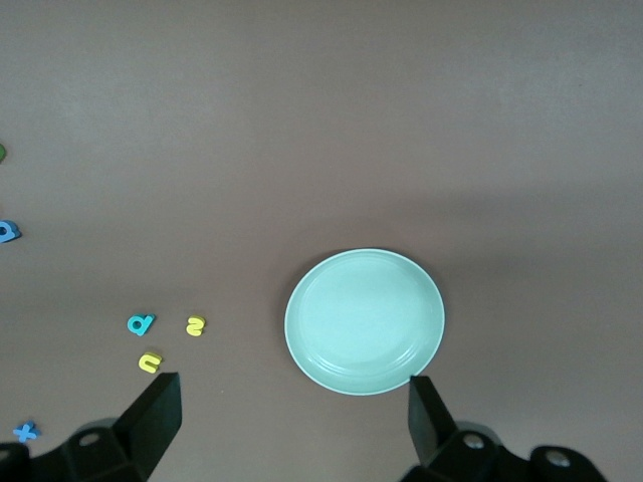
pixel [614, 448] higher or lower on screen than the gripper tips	lower
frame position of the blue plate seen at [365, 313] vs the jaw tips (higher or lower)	higher
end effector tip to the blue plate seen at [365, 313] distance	34.1 cm
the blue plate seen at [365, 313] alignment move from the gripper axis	6.7 cm to the right and 6.9 cm down
